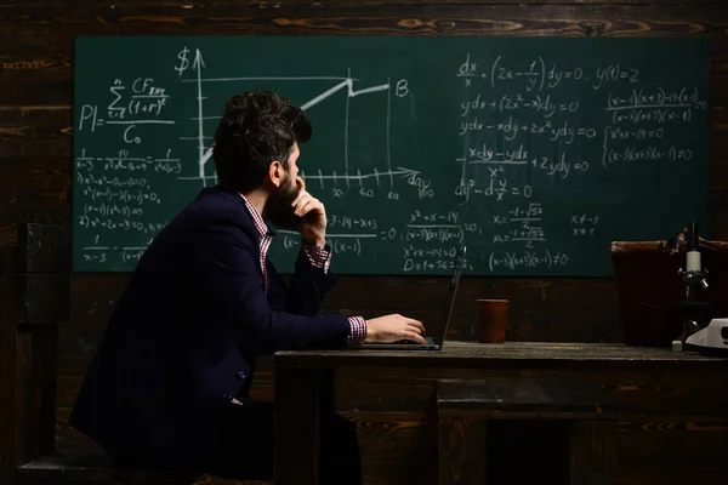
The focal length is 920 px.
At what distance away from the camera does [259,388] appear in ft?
12.5

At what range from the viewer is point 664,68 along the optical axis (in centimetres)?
379

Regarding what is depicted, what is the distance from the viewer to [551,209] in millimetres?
3789

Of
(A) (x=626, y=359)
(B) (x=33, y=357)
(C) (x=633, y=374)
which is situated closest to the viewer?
(A) (x=626, y=359)

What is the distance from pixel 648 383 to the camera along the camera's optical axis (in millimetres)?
3730

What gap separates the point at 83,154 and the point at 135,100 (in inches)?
12.6

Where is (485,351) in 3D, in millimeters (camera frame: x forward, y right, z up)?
(2041, 272, -242)

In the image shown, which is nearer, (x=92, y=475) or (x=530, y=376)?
(x=92, y=475)

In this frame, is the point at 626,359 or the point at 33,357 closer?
the point at 626,359

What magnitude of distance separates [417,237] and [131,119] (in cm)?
131

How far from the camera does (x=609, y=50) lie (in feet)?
12.5

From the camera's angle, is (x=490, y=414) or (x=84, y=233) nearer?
(x=490, y=414)

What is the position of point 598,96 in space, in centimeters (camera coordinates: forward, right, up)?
(381, 98, 61)

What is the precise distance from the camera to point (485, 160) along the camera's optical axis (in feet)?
12.5

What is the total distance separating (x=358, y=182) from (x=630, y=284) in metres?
1.77

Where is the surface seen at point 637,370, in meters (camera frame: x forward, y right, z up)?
(1.84, 0.55, -0.26)

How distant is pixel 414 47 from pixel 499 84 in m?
0.39

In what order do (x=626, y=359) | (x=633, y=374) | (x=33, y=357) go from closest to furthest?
(x=626, y=359)
(x=33, y=357)
(x=633, y=374)

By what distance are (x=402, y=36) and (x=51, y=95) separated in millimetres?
1507

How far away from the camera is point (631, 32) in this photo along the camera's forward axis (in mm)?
3809

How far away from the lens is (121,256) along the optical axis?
3.85 m

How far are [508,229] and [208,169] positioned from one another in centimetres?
128

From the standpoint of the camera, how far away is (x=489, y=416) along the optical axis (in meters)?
2.09
